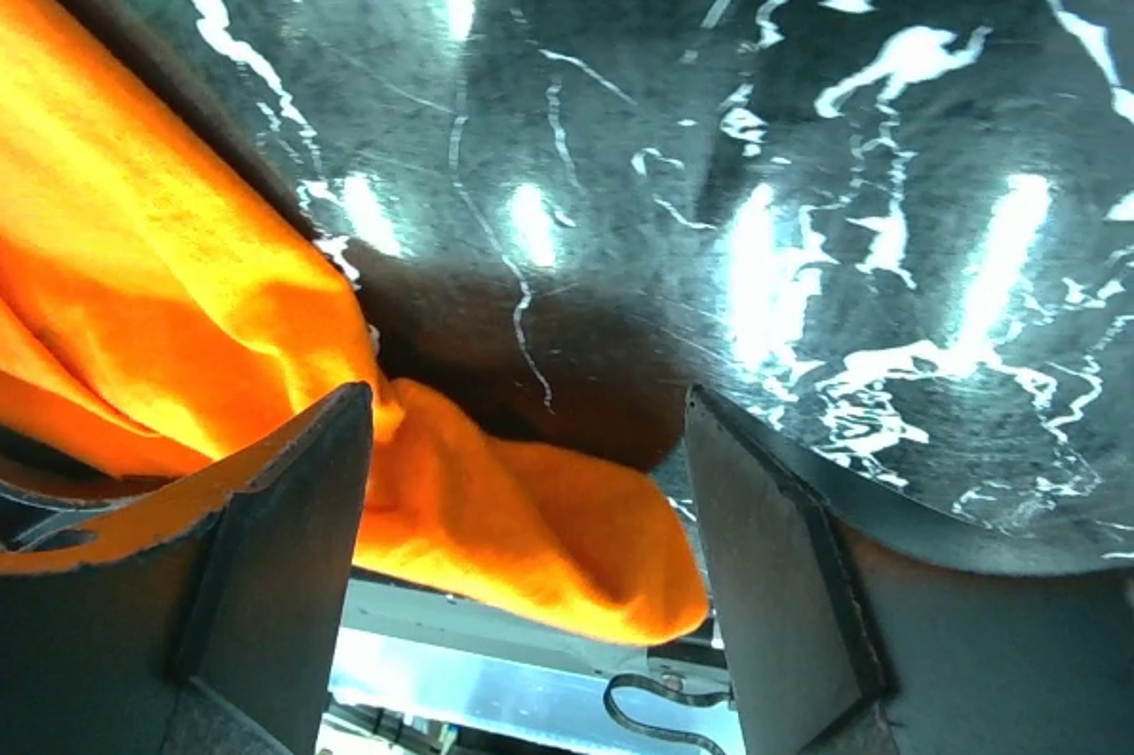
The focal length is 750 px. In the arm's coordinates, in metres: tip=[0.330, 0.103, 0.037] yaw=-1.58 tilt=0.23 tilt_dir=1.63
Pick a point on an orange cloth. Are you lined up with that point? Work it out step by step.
Orange cloth: at (117, 301)
Where the gripper would land: (556, 287)
Offset right in the picture ≈ -0.115 m
Offset up in the picture ≈ -0.021 m
Picture right, in the arm's axes = (cos(yaw), sin(yaw)) = (cos(-1.58), sin(-1.58)) = (-0.009, -1.000)
Picture up, in the arm's axes = (-sin(yaw), cos(yaw)) = (1.000, -0.009)
Move = offset right × picture right + offset up × picture up = -0.115 × (-0.009, -1.000) + (-0.021) × (1.000, -0.009) = (-0.020, 0.115) m
Goal = tip + move = (0.330, 0.103) + (-0.020, 0.115) = (0.310, 0.218) m
Length of the move = √((-0.020)² + 0.115²) = 0.117 m
Lined up (within 0.02 m)? 0.117 ≥ 0.02, so no
